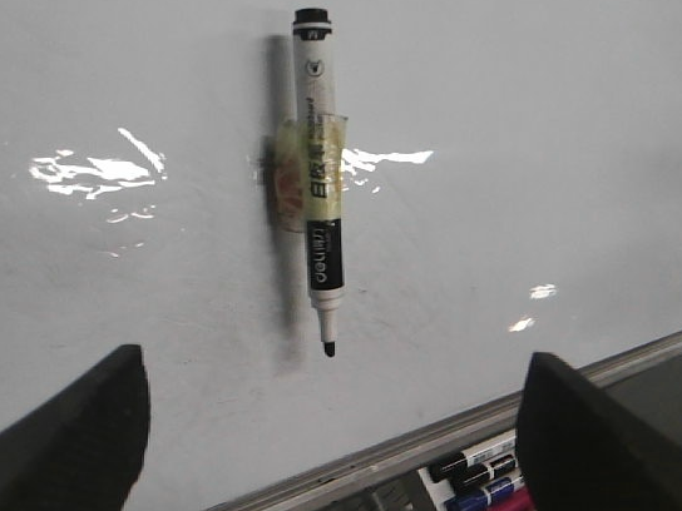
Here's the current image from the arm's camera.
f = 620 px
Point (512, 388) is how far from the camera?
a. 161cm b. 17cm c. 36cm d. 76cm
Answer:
c
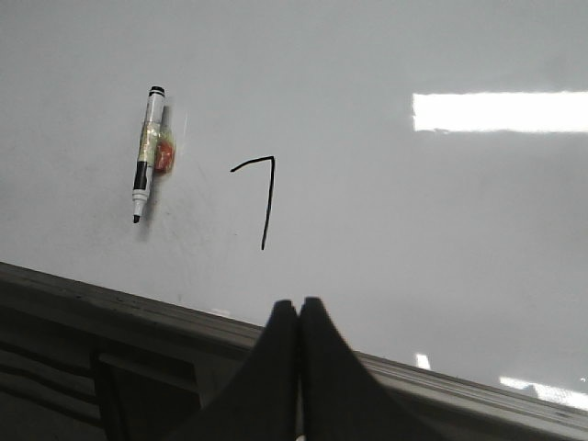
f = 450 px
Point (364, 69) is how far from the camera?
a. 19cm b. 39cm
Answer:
b
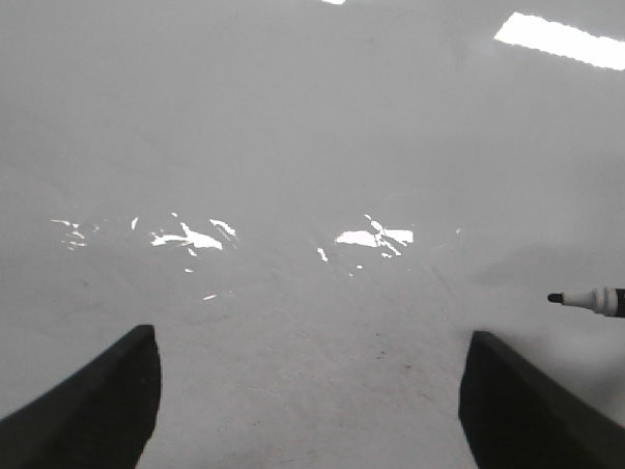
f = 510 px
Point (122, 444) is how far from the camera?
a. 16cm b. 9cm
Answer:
b
